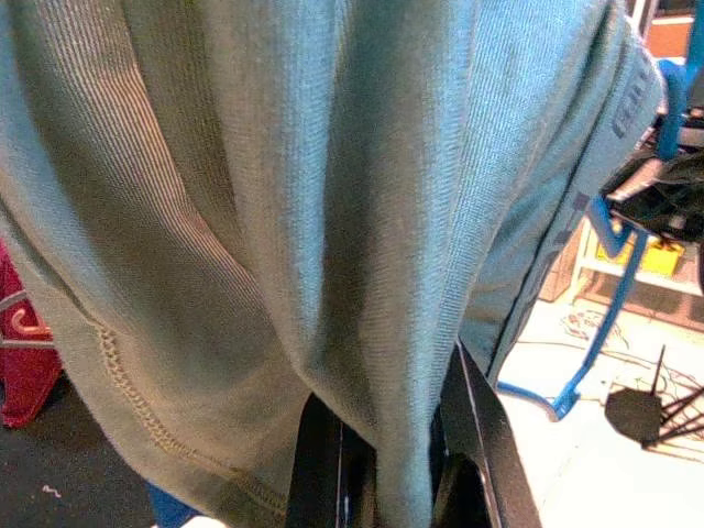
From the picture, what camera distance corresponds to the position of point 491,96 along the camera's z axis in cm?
7.2

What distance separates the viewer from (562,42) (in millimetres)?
80

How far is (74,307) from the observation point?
3.38 inches

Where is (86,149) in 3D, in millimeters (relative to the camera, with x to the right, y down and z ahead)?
(-42, -17, 70)

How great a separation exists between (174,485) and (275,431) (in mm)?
36

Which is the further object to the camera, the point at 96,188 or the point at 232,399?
the point at 232,399

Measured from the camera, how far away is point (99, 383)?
101mm

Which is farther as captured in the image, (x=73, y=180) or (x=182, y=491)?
(x=182, y=491)

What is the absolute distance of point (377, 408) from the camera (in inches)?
2.53

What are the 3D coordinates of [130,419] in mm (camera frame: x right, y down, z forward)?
(-54, 39, 109)

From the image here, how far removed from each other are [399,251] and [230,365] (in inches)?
2.24

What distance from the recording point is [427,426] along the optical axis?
0.213ft

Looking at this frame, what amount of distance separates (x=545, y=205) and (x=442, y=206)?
2.78 inches

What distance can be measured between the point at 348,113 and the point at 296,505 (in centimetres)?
5.5

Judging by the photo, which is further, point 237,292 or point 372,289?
point 237,292

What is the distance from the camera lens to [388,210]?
0.060 metres

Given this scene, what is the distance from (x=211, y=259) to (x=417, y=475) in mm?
50

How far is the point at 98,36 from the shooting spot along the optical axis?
6.3cm

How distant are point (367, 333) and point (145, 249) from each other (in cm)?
4.4

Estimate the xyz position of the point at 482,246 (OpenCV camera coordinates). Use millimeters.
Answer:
(21, -2, 76)

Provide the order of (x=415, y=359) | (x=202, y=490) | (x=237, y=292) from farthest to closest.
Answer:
1. (x=202, y=490)
2. (x=237, y=292)
3. (x=415, y=359)

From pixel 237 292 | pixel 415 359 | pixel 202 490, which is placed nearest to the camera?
pixel 415 359

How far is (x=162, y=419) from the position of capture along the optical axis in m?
0.110
